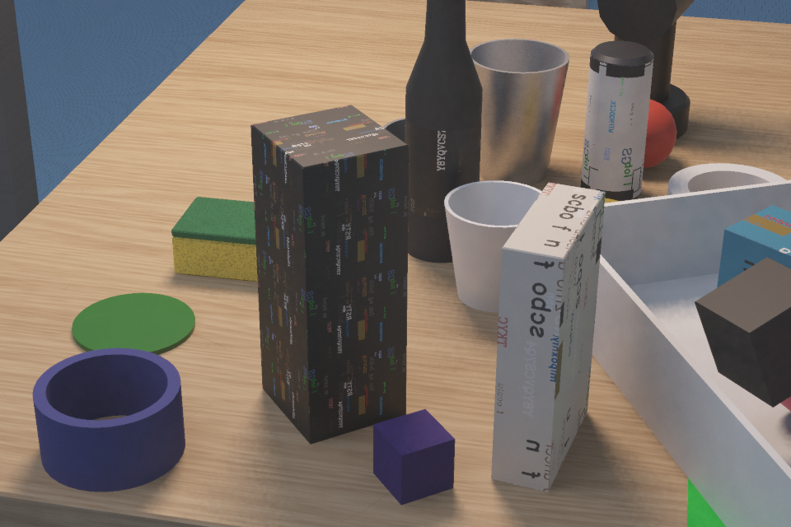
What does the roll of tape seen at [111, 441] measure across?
9.0 centimeters
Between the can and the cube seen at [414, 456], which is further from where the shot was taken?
the can
